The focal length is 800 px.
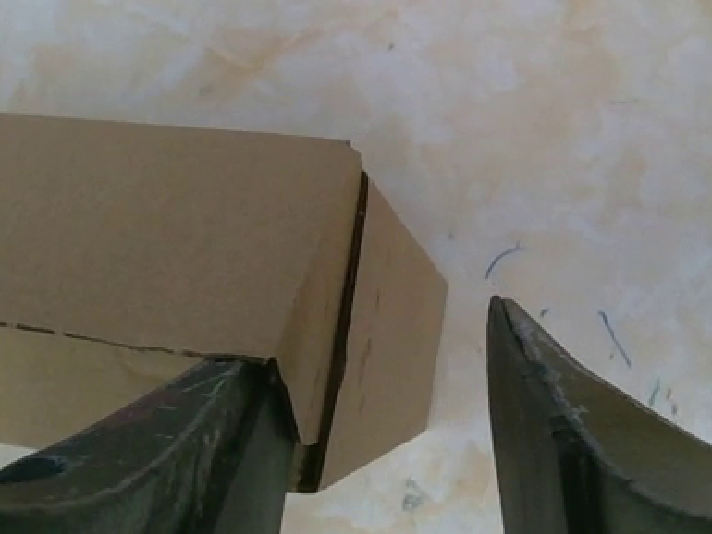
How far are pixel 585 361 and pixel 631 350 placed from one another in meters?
0.02

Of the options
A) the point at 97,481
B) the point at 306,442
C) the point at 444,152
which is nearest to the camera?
the point at 97,481

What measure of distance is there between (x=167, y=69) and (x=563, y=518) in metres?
0.33

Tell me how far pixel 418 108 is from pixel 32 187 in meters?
0.21

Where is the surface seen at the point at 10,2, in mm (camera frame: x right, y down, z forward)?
(-169, -130, 393)

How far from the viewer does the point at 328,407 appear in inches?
6.36

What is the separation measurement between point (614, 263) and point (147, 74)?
0.23m

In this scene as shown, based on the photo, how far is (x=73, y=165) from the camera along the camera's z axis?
0.16 metres

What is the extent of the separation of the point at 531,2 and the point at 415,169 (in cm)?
9.2

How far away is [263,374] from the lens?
10.8cm

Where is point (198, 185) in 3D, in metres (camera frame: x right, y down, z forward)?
(-0.030, -0.016, 0.155)

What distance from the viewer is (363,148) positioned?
1.139ft

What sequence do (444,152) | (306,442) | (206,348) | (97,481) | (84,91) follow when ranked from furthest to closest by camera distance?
(84,91)
(444,152)
(306,442)
(206,348)
(97,481)

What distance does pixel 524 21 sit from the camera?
343mm

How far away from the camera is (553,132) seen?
0.33 meters

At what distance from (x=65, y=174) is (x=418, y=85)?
21.3cm

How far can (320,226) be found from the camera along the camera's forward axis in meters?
0.14

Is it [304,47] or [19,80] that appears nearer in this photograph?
[304,47]

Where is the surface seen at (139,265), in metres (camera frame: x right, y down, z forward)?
(-0.038, -0.001, 0.146)

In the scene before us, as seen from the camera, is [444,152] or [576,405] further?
[444,152]

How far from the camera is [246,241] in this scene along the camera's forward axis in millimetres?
145

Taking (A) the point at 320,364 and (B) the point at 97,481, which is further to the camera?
(A) the point at 320,364

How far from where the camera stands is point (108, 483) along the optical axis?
0.07 m
